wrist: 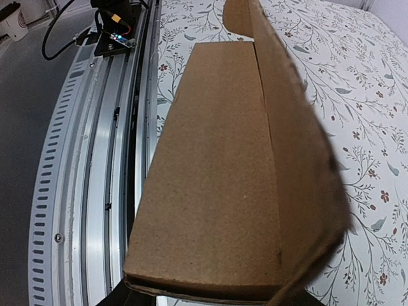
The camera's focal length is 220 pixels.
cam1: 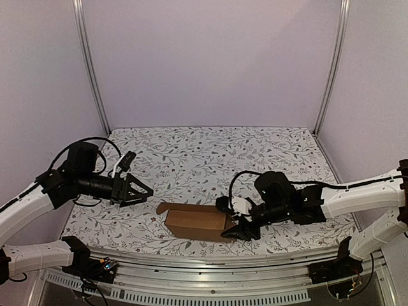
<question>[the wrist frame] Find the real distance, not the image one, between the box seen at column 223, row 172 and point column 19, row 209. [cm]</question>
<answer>28.2</answer>
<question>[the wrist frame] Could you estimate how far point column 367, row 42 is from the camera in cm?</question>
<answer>37.8</answer>
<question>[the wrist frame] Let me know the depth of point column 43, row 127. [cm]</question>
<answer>26.3</answer>
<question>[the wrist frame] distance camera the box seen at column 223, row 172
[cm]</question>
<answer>8.8</answer>
